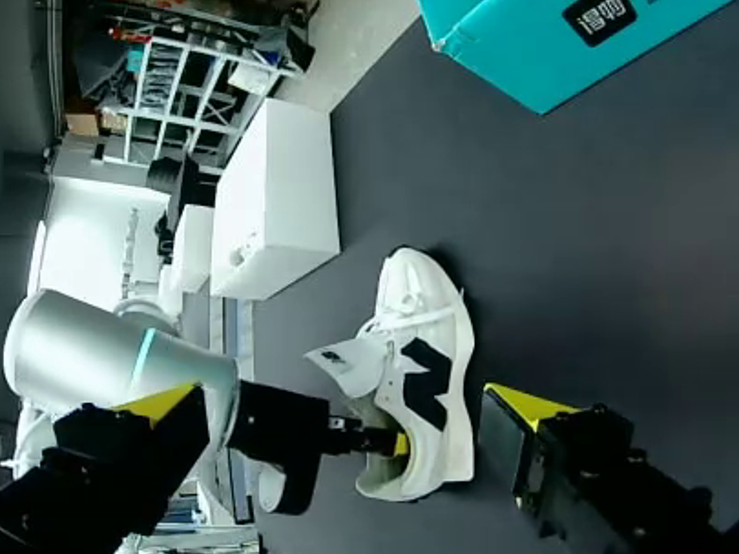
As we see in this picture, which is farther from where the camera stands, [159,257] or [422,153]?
[159,257]

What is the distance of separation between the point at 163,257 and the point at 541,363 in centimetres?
394.1

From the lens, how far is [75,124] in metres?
3.435

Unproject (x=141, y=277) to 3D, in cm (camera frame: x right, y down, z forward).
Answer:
(-252.1, 4.4, 372.0)

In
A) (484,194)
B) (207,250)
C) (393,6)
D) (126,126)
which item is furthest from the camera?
(126,126)

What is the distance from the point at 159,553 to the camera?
56.50 inches

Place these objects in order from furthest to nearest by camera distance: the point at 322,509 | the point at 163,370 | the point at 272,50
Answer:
the point at 272,50
the point at 322,509
the point at 163,370

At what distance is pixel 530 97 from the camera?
1.031ft

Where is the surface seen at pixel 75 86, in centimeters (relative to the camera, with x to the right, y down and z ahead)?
(-364.0, -232.9, 327.7)

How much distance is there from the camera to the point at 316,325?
0.704m

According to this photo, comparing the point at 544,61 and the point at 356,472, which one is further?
the point at 356,472

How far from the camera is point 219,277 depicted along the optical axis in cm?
86.8

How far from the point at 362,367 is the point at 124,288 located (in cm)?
404.2

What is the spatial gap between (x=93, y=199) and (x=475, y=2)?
200.81 inches

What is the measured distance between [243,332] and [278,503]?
860 millimetres

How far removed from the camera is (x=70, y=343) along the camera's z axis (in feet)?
0.694

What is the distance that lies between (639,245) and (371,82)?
523mm

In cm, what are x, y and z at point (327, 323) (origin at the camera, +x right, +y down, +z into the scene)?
(-7.3, 8.2, 67.0)

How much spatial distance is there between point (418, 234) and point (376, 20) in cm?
225.1

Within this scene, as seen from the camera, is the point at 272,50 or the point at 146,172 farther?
the point at 146,172

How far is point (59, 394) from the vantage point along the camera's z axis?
205 millimetres

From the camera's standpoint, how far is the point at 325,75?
102.44 inches

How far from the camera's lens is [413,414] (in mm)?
361
